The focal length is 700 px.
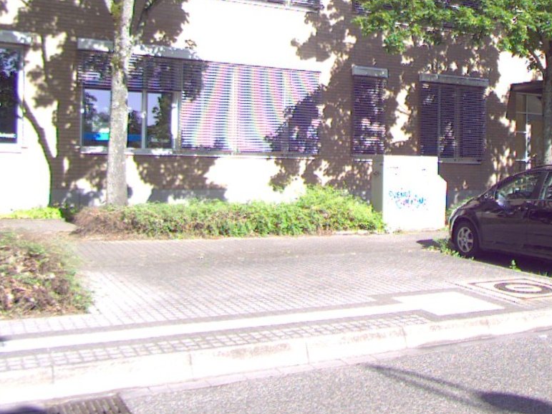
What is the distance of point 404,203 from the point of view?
15.1 m

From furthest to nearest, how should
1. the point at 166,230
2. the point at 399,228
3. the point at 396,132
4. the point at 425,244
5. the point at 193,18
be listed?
1. the point at 396,132
2. the point at 193,18
3. the point at 399,228
4. the point at 166,230
5. the point at 425,244

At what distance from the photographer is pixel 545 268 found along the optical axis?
387 inches

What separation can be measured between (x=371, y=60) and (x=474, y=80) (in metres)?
3.82

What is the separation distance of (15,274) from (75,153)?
10.7 metres

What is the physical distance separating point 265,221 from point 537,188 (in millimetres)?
5335

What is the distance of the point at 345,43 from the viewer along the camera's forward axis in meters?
20.1

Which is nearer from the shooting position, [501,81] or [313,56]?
[313,56]

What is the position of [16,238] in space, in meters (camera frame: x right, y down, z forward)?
(-2.52, 0.28, 7.33)

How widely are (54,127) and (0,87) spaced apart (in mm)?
5418

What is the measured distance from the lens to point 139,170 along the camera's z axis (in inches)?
710

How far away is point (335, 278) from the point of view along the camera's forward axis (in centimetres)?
819

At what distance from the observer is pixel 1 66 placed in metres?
21.6

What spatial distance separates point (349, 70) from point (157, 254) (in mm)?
11465

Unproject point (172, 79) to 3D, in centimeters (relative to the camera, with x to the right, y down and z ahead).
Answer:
(-262, -314, 1833)

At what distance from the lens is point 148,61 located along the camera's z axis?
17.9 m

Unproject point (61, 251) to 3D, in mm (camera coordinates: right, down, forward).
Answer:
(-2227, 435, 7803)

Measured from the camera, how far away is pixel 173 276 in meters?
8.53

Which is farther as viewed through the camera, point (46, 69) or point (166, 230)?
point (46, 69)

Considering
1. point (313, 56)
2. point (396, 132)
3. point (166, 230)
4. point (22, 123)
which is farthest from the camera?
point (396, 132)

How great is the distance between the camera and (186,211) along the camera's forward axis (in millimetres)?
13222

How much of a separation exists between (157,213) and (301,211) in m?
2.83

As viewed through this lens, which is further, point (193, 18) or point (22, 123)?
point (193, 18)
